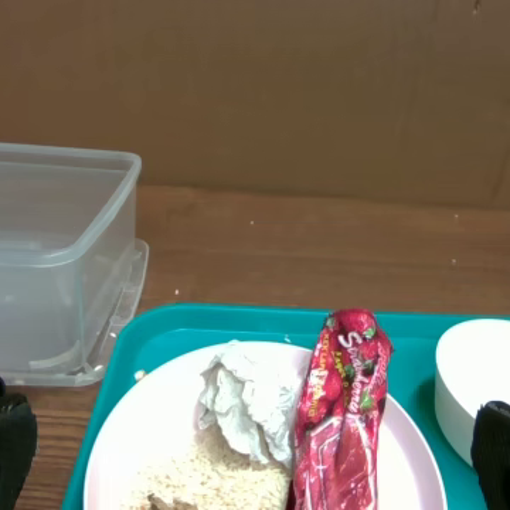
(1) Relative to the TCP, is the wrapper off to the right? (Y/N)
Solution: Y.
(2) Is the fingertip distance to the foil shorter than 0.09 m? (Y/N)
Solution: N.
(3) Ignoring left-right and up-down, how far ahead of the fingers along the gripper's pointing direction is the wrapper?
Solution: 0.117 m.
